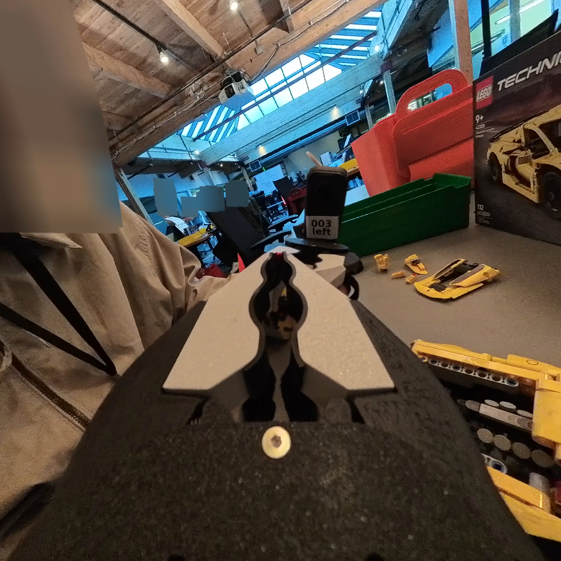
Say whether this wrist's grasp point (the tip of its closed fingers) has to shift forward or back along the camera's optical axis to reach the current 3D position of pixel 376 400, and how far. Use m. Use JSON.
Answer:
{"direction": "back", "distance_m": 0.091}

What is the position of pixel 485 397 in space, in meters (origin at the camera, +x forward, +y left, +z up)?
(0.182, -0.159, -0.090)

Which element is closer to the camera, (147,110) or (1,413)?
(1,413)

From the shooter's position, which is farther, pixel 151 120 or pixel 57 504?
pixel 151 120

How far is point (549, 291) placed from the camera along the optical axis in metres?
0.28

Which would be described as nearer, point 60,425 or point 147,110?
point 60,425

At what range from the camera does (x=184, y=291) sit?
0.46 metres

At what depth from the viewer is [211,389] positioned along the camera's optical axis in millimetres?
64

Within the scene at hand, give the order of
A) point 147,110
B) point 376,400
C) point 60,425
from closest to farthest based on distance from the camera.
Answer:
1. point 376,400
2. point 60,425
3. point 147,110

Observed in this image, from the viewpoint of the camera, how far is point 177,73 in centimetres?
427.8

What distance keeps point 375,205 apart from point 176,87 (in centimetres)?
574.2

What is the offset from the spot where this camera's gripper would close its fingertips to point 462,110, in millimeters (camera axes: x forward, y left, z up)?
(441, -459, 415)

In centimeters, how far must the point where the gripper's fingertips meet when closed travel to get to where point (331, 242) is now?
15.0

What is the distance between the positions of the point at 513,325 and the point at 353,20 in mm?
5861

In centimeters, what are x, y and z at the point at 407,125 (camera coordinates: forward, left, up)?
(62.1, -33.4, 40.9)

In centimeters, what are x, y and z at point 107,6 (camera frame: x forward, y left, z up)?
(264.6, 194.6, 308.3)

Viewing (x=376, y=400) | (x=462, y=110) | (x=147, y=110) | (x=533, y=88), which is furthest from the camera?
(x=147, y=110)

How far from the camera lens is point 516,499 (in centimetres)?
12.0

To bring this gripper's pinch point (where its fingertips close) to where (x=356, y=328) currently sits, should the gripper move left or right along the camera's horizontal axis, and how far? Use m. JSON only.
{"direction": "right", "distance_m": 0.027}

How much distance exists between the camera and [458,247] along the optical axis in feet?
1.50

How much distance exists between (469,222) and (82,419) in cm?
75.7

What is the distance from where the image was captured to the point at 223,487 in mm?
43

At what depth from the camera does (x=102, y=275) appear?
346 mm

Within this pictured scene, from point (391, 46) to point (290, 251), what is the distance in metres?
7.20

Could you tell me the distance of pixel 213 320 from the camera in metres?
0.09

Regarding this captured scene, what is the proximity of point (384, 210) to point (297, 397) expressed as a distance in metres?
0.43

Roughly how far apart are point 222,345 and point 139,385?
0.03 m
